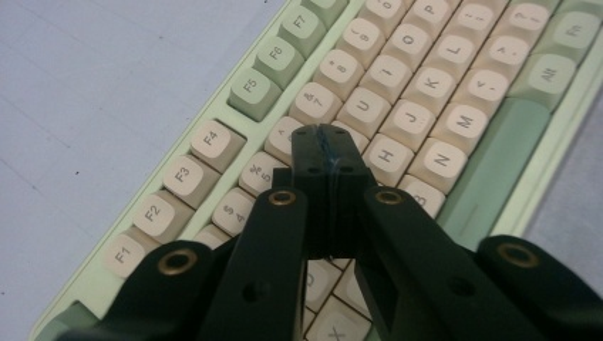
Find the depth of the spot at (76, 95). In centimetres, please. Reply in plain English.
The depth is 20.0 centimeters.
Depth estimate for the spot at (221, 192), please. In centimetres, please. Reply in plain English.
Estimated at 12.8 centimeters.
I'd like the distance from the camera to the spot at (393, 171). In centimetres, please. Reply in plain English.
12.1 centimeters or so.
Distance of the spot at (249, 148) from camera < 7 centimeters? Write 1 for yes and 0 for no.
0
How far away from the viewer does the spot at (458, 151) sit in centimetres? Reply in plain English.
Around 11.9 centimeters.
